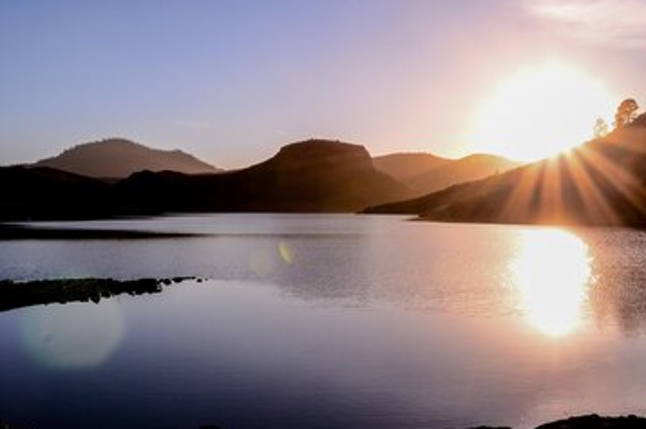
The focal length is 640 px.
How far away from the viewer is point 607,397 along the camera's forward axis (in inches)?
1238

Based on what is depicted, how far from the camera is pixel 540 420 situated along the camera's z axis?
1119 inches

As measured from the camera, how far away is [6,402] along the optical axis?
34.6m

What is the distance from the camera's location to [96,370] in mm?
40583

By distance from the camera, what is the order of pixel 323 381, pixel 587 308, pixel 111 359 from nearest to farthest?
pixel 323 381
pixel 111 359
pixel 587 308

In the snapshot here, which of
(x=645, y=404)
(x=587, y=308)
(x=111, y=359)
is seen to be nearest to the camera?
(x=645, y=404)

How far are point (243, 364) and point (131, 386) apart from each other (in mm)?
6811

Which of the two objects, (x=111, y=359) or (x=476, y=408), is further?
(x=111, y=359)

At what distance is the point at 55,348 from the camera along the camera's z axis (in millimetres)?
47307

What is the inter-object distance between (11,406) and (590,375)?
100 feet

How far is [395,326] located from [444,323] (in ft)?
14.3

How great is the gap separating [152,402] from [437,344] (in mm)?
19645

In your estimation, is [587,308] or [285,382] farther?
[587,308]

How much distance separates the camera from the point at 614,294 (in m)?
65.0

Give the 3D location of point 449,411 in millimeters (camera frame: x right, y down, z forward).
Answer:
(5969, 9224, 29871)

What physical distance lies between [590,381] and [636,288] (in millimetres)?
38515

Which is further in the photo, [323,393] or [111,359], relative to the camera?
[111,359]

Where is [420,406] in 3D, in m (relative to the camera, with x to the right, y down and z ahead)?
(4.77, 9.24, 30.93)

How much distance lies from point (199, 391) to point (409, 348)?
1485 centimetres

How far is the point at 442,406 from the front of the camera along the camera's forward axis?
30755mm

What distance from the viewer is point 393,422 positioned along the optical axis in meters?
28.7

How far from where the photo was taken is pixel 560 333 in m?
47.1

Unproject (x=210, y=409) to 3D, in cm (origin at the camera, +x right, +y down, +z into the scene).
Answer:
(-523, 931, 3168)
